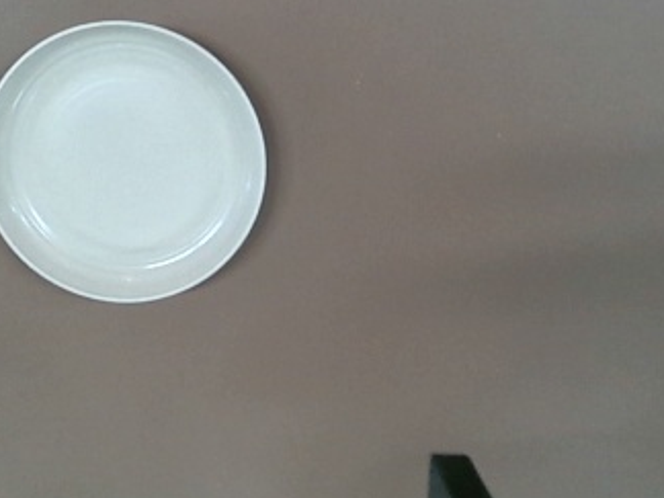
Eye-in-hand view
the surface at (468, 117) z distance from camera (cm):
56.8
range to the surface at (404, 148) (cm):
57.1
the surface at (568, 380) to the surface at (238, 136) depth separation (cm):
9.3
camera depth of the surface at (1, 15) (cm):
51.7
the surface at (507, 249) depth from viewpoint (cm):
60.1
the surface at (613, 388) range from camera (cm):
64.2
